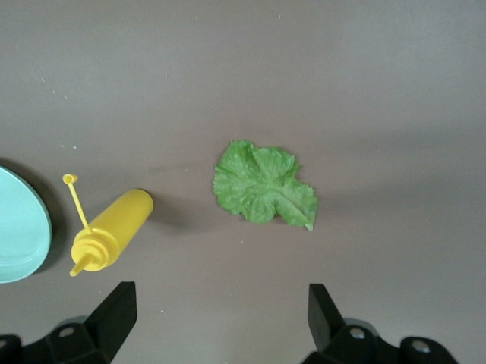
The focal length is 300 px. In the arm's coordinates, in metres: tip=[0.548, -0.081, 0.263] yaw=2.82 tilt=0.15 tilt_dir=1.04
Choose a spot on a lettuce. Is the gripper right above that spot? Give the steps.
Lettuce: at (255, 185)
Going straight down, the gripper lands at: (240, 178)
Error right in the picture ≈ 0.021 m
Error up in the picture ≈ -0.010 m
Picture right, in the arm's axes = (cos(yaw), sin(yaw)) = (cos(2.82), sin(2.82)) = (-0.949, 0.316)
Picture up, in the arm's axes = (-sin(yaw), cos(yaw)) = (-0.316, -0.949)
Move = error right × picture right + error up × picture up = 0.021 × (-0.949, 0.316) + (-0.010) × (-0.316, -0.949) = (-0.017, 0.016) m
Goal = tip + move = (0.548, -0.081) + (-0.017, 0.016) = (0.531, -0.065) m
Length of the move = √((-0.017)² + 0.016²) = 0.023 m
Lined up (within 0.02 m)? 0.023 ≥ 0.02, so no
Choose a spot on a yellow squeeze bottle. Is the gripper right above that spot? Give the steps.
Yellow squeeze bottle: at (100, 243)
Going straight down, the gripper lands at: (240, 178)
Error right in the picture ≈ -0.135 m
Error up in the picture ≈ -0.032 m
Picture right, in the arm's axes = (cos(yaw), sin(yaw)) = (cos(2.82), sin(2.82)) = (-0.949, 0.316)
Picture up, in the arm's axes = (-sin(yaw), cos(yaw)) = (-0.316, -0.949)
Move = error right × picture right + error up × picture up = -0.135 × (-0.949, 0.316) + (-0.032) × (-0.316, -0.949) = (0.138, -0.012) m
Goal = tip + move = (0.548, -0.081) + (0.138, -0.012) = (0.686, -0.093) m
Length of the move = √(0.138² + (-0.012)²) = 0.139 m
Lined up (within 0.02 m)? 0.139 ≥ 0.02, so no
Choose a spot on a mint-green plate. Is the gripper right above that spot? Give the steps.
Mint-green plate: at (26, 233)
Going straight down, the gripper lands at: (240, 178)
Error right in the picture ≈ -0.334 m
Error up in the picture ≈ -0.089 m
Picture right, in the arm's axes = (cos(yaw), sin(yaw)) = (cos(2.82), sin(2.82)) = (-0.949, 0.316)
Picture up, in the arm's axes = (-sin(yaw), cos(yaw)) = (-0.316, -0.949)
Move = error right × picture right + error up × picture up = -0.334 × (-0.949, 0.316) + (-0.089) × (-0.316, -0.949) = (0.345, -0.021) m
Goal = tip + move = (0.548, -0.081) + (0.345, -0.021) = (0.893, -0.102) m
Length of the move = √(0.345² + (-0.021)²) = 0.346 m
Lined up (within 0.02 m)? 0.346 ≥ 0.02, so no
